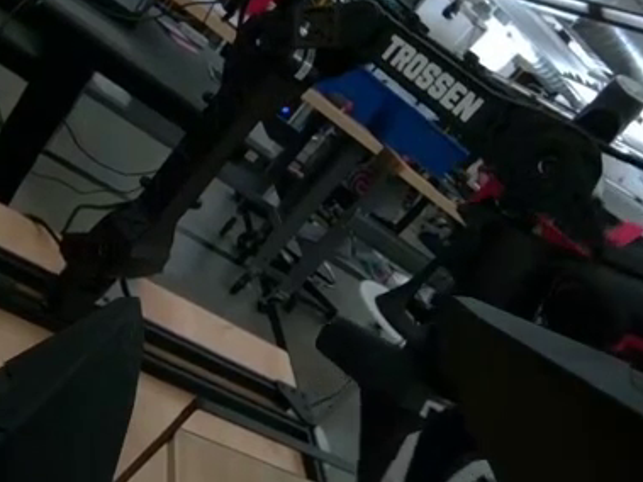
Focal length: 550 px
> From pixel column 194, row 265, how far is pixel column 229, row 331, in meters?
Approximately 1.86 meters.
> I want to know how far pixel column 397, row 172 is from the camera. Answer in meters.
Approximately 2.53 meters.
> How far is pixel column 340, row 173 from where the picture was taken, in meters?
Approximately 2.67 meters.
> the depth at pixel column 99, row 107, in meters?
Approximately 2.99 meters.
